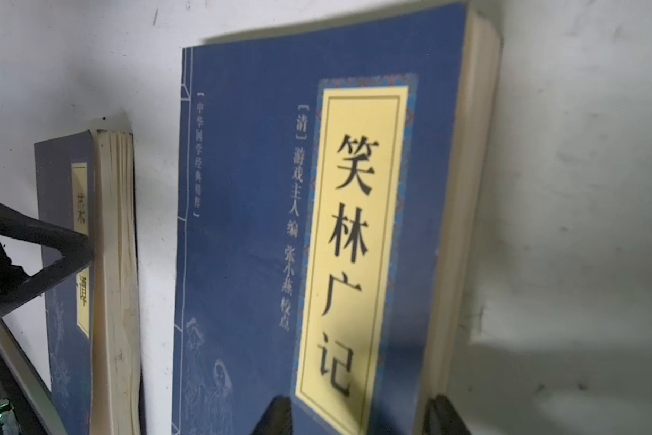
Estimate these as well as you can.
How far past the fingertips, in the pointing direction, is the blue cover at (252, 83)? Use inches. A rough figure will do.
~3 in
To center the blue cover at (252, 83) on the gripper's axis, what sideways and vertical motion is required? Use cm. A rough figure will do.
3 cm to the left / 7 cm up
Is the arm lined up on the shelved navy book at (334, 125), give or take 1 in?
no
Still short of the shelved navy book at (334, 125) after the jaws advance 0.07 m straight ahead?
no
